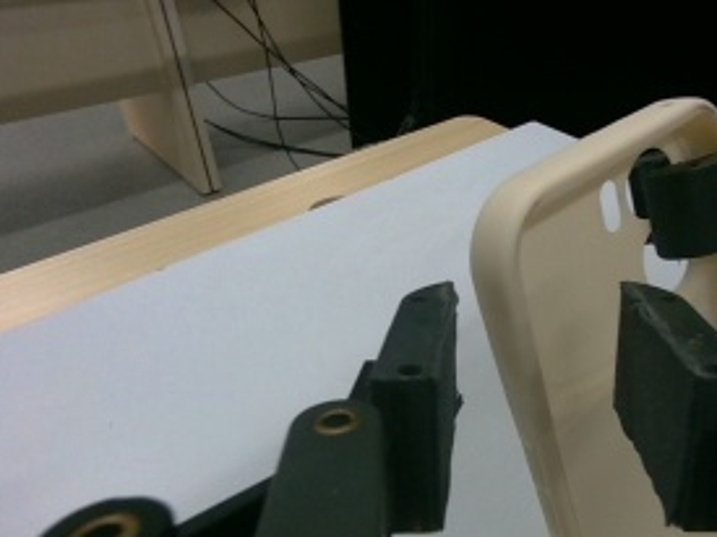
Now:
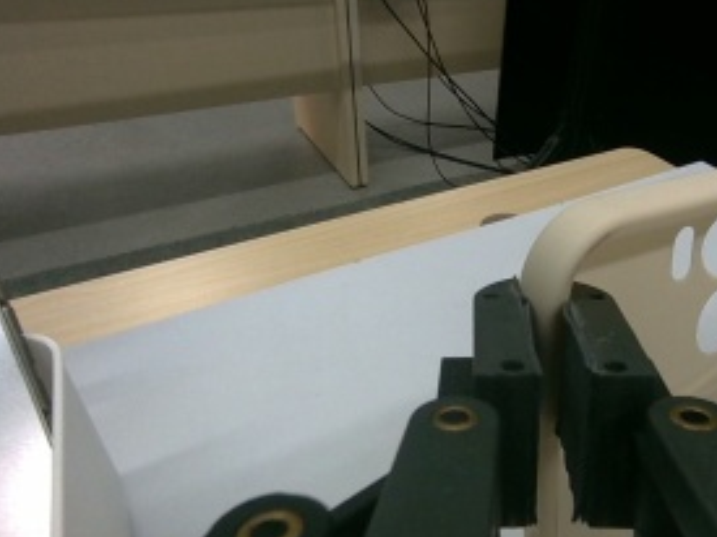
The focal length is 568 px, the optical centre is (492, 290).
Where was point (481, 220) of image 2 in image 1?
[309, 206]
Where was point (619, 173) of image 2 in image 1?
[453, 142]
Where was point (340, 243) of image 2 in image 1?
[148, 251]
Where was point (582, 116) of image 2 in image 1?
[433, 93]
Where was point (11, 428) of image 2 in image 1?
out of view
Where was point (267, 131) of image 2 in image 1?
[94, 144]
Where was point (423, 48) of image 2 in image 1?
[256, 37]
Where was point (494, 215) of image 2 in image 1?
[322, 199]
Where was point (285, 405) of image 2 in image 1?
[74, 440]
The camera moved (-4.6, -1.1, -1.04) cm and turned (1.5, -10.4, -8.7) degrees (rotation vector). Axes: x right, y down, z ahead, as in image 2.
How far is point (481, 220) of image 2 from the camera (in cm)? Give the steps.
In image 1: (309, 206)
Lens distortion: small
With the camera's turn undone = (309, 206) rotated by (-1.5, 10.4, 8.7) degrees = (431, 206)
Disparity in x = 431 − 481 = -50 px
Pixels from centre = 431 − 492 = -61 px
Depth = (focal length × move right − pixels from centre × move ahead) ÷ disparity = (568 × (-4.6) − (-61) × (-1.04)) ÷ (-50) = (-2612.8 − 63.44) ÷ (-50) = -2676.24 ÷ (-50) = 53.5 cm
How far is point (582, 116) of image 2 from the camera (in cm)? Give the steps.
In image 1: (433, 93)
Lens distortion: small
With the camera's turn undone = (433, 93) rotated by (-1.5, 10.4, 8.7) degrees = (565, 110)
Disparity in x = 565 − 582 = -17 px
Pixels from centre = 565 − 492 = 73 px
Depth = (focal length × move right − pixels from centre × move ahead) ÷ disparity = (568 × (-4.6) − 73 × (-1.04)) ÷ (-17) = (-2612.8 − (-75.92)) ÷ (-17) = -2536.88 ÷ (-17) = 149.2 cm
